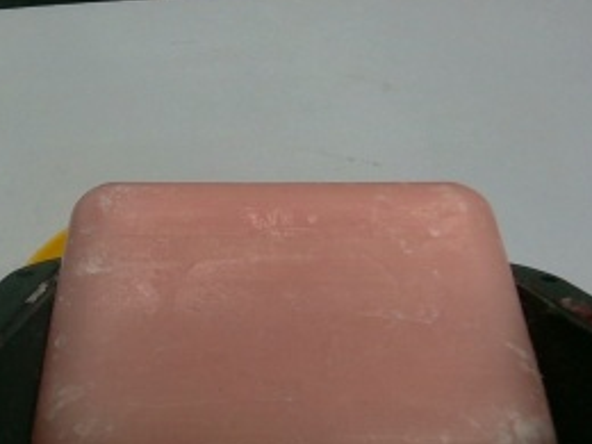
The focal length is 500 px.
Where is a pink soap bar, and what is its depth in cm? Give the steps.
Position in the image: (290, 351)
Edges: (51, 341), (527, 341)
Apparent size = 527 − 51 = 476 px
Actual size ≈ 7.2 cm
Distance = focal length × actual size / apparent size = 500 × 7.2 / 476 = 7.6 cm
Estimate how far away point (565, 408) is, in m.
0.075
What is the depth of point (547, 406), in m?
0.071
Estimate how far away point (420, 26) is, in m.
0.345
